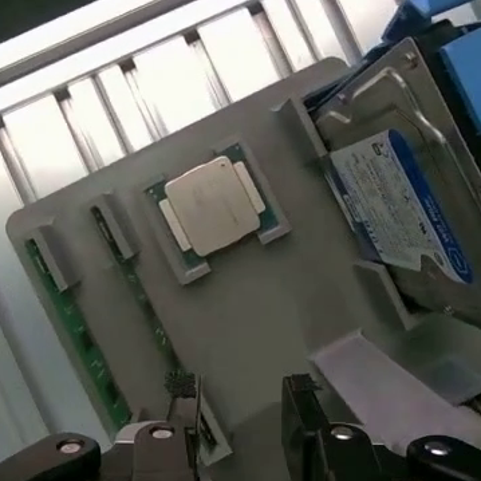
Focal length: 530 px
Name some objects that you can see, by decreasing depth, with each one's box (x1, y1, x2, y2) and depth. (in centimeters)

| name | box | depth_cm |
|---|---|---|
| green RAM stick | [91, 208, 218, 452] | 27.9 |
| green RAM stick | [25, 240, 131, 429] | 26.6 |

